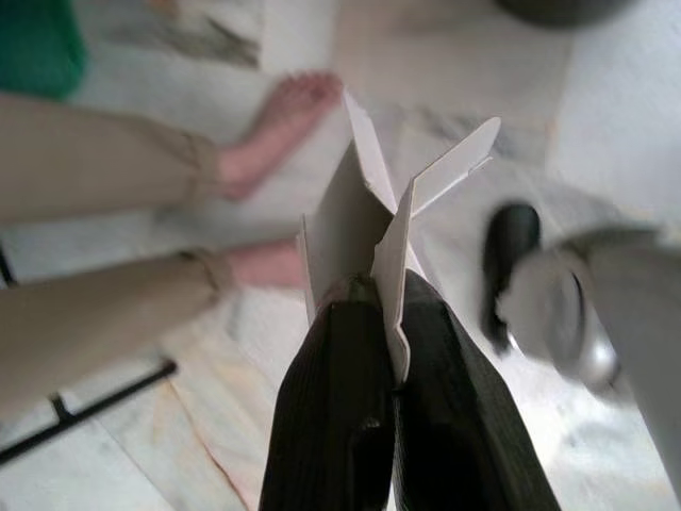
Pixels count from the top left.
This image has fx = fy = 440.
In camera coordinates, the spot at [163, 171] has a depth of 47 centimeters.
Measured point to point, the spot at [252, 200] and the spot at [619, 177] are 52 centimeters apart.
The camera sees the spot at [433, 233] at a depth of 62 centimeters.
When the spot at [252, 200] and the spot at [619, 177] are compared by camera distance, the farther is the spot at [252, 200].
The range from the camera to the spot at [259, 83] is 66 centimeters.
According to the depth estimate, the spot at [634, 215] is 56 centimeters from the camera.
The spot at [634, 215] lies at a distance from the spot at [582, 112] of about 15 centimeters.
